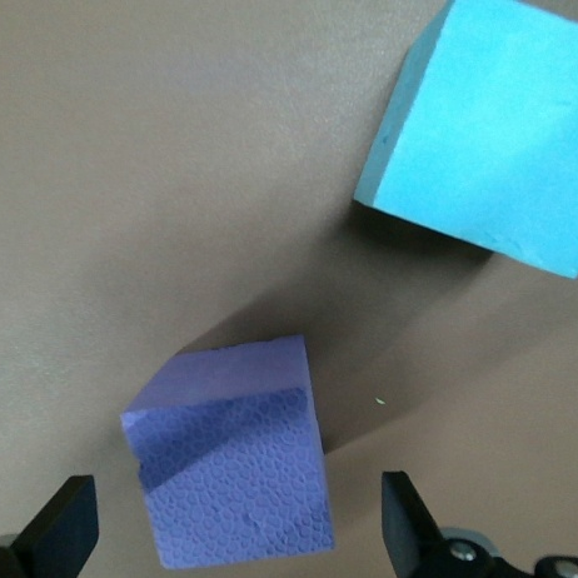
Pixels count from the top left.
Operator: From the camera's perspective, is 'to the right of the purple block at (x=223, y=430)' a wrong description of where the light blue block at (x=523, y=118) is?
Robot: no
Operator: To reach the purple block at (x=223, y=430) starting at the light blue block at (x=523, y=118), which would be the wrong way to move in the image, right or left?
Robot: right
